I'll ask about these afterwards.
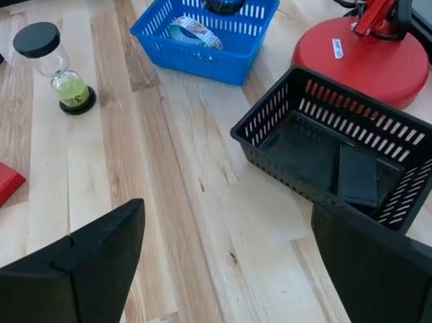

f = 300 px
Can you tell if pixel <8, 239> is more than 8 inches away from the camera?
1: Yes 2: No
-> 1: Yes
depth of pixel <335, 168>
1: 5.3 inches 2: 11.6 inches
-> 2: 11.6 inches
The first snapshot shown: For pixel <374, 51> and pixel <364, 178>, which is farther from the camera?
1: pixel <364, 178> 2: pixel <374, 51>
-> 2: pixel <374, 51>
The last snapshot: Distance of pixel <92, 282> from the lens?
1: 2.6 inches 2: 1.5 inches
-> 1: 2.6 inches
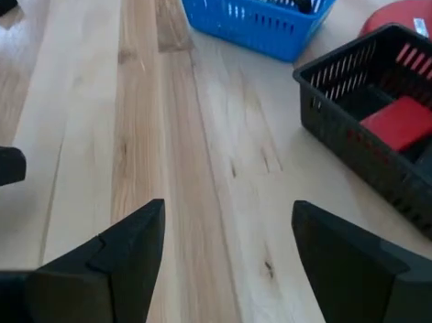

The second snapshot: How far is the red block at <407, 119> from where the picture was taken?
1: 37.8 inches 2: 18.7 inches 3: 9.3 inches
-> 3: 9.3 inches
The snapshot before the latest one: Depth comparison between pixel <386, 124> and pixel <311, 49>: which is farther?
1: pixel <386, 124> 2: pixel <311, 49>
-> 2: pixel <311, 49>
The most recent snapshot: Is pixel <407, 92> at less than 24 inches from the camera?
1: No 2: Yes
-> 2: Yes
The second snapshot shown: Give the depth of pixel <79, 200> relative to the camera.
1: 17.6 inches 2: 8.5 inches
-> 2: 8.5 inches
